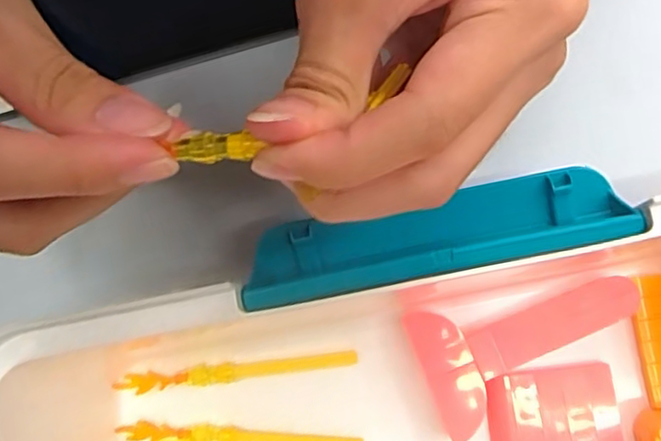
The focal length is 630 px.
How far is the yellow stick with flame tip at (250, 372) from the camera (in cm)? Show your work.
Opposite edges: (114, 386), (357, 356)
True size ≈ 9.6 cm
Size in the image = √((357 − 114)² + (386 − 356)²) = 245 px
Distance from the camera = focal length × true size ÷ size in the image = 630 × 9.6 ÷ 245 = 24.7 cm
